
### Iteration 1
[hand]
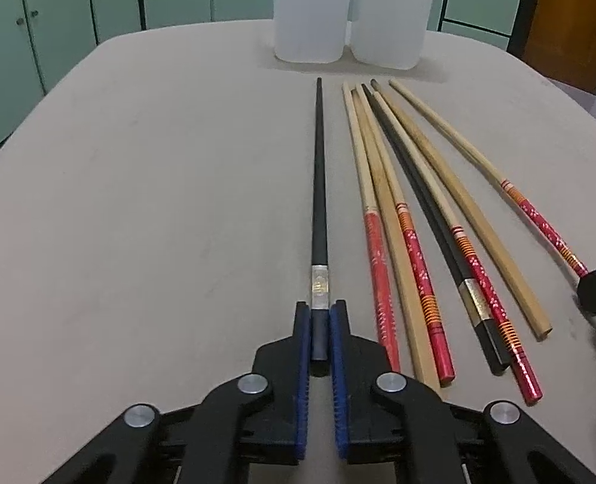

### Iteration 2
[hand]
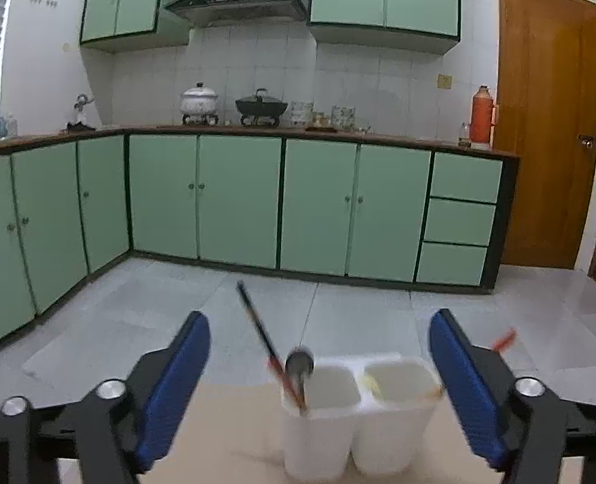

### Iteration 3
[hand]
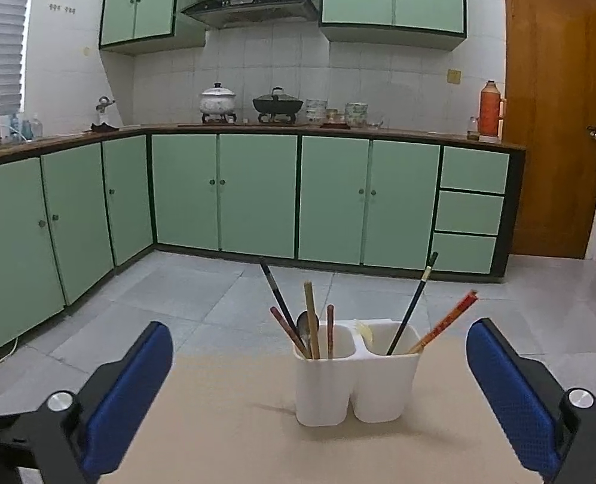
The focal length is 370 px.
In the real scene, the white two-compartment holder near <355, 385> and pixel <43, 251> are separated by 1451 mm, point to point.
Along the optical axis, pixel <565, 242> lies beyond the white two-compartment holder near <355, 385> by 1780 mm.
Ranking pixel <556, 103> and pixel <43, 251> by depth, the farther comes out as pixel <556, 103>.
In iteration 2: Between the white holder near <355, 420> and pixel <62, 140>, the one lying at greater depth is pixel <62, 140>.
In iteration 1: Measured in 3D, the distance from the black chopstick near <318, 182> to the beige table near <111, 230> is 107 mm.
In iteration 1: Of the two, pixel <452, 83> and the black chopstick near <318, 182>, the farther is pixel <452, 83>.
